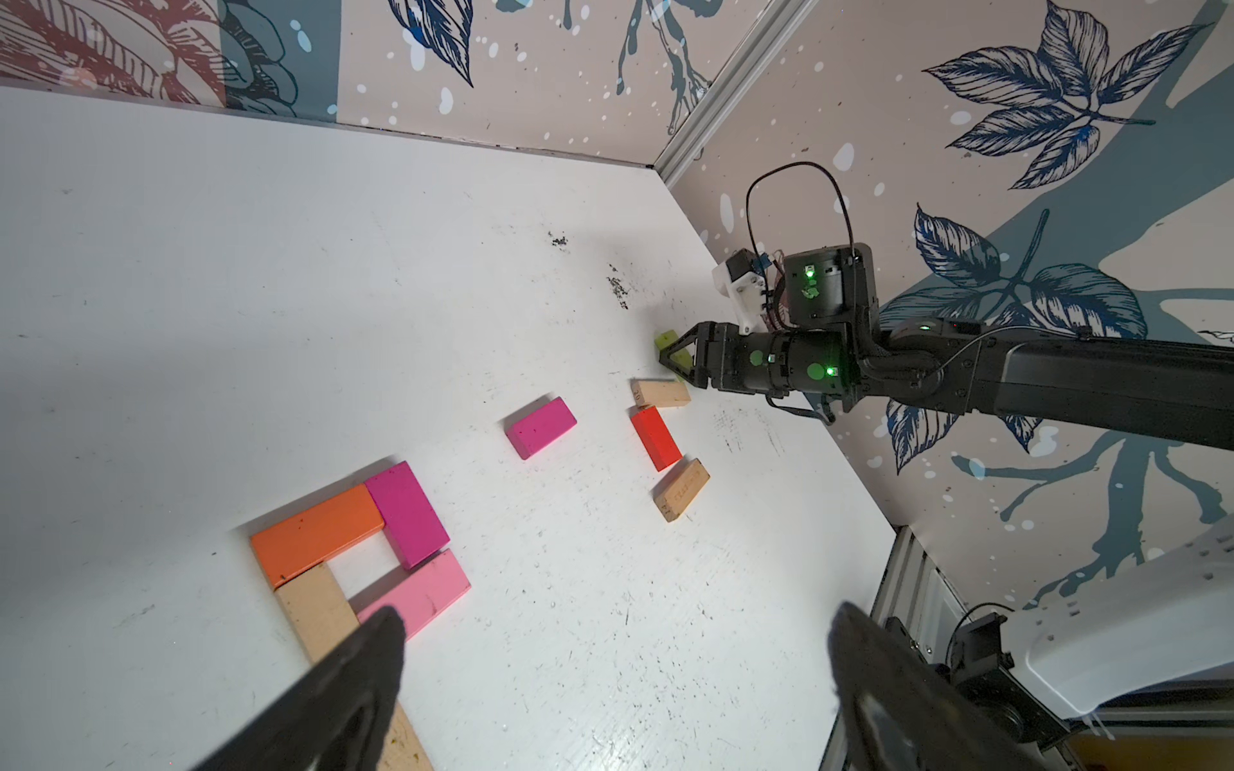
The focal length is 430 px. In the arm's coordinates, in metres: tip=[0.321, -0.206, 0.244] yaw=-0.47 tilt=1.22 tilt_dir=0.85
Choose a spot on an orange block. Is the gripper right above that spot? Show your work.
Orange block: pixel (306, 539)
Where the gripper would land: (389, 701)
Offset right in the picture ≈ -0.068 m
Offset up in the picture ≈ 0.068 m
Picture right, in the arm's axes = (cos(yaw), sin(yaw)) = (cos(-0.47), sin(-0.47)) = (0.892, -0.453)
Picture up, in the arm's axes = (-sin(yaw), cos(yaw)) = (0.453, 0.892)
Move = offset right * picture right + offset up * picture up = -0.068 * (0.892, -0.453) + 0.068 * (0.453, 0.892) = (-0.030, 0.091) m
Goal = tip + move = (0.321, -0.206) + (-0.030, 0.091) = (0.291, -0.115) m
Length of the move = sqrt((-0.030)^2 + 0.091^2) = 0.096 m
Lined up (within 0.02 m)? 0.096 >= 0.02, so no
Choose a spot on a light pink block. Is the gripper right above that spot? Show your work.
Light pink block: pixel (430, 590)
Where the gripper would land: (389, 701)
Offset right in the picture ≈ 0.005 m
Offset up in the picture ≈ 0.053 m
Picture right, in the arm's axes = (cos(yaw), sin(yaw)) = (cos(-0.47), sin(-0.47)) = (0.892, -0.453)
Picture up, in the arm's axes = (-sin(yaw), cos(yaw)) = (0.453, 0.892)
Move = offset right * picture right + offset up * picture up = 0.005 * (0.892, -0.453) + 0.053 * (0.453, 0.892) = (0.028, 0.045) m
Goal = tip + move = (0.321, -0.206) + (0.028, 0.045) = (0.349, -0.161) m
Length of the move = sqrt(0.028^2 + 0.045^2) = 0.053 m
Lined up (within 0.02 m)? 0.053 >= 0.02, so no
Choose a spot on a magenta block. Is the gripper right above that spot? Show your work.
Magenta block: pixel (418, 536)
Where the gripper would land: (389, 701)
Offset right in the picture ≈ -0.010 m, ignoring height (the point only appears right of the landing spot because of the viewpoint)
Offset up in the picture ≈ 0.080 m
Picture right, in the arm's axes = (cos(yaw), sin(yaw)) = (cos(-0.47), sin(-0.47)) = (0.892, -0.453)
Picture up, in the arm's axes = (-sin(yaw), cos(yaw)) = (0.453, 0.892)
Move = offset right * picture right + offset up * picture up = -0.010 * (0.892, -0.453) + 0.080 * (0.453, 0.892) = (0.027, 0.076) m
Goal = tip + move = (0.321, -0.206) + (0.027, 0.076) = (0.348, -0.130) m
Length of the move = sqrt(0.027^2 + 0.076^2) = 0.081 m
Lined up (within 0.02 m)? 0.081 >= 0.02, so no
